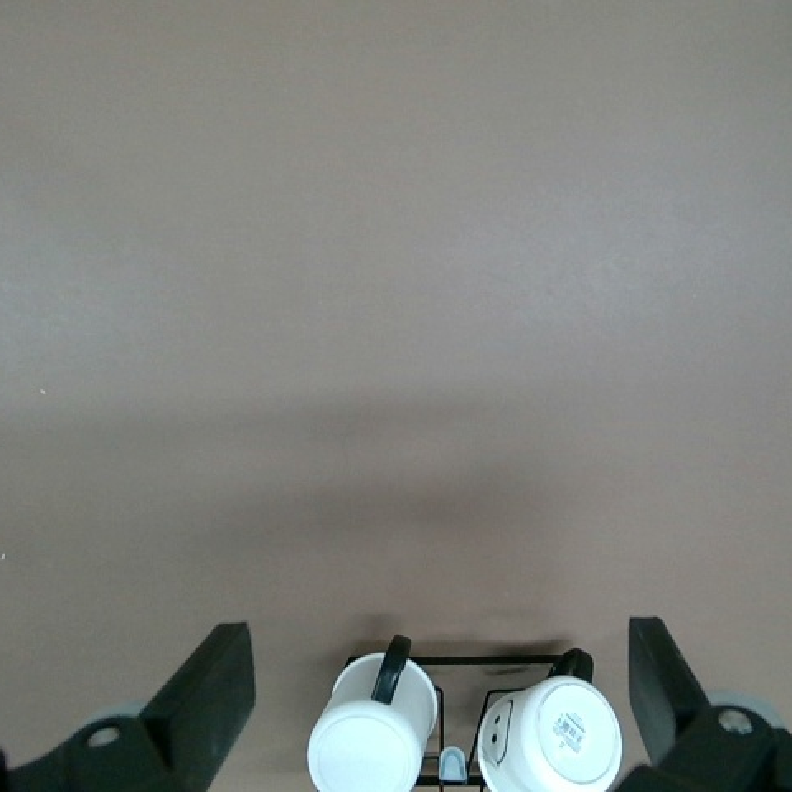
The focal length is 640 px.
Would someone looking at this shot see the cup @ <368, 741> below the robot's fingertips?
Yes.

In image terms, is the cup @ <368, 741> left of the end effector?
Yes.

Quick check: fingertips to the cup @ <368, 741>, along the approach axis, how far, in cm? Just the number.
28.4

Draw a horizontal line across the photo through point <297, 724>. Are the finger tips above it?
Yes.

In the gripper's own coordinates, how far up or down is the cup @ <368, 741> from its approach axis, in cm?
23.0 down

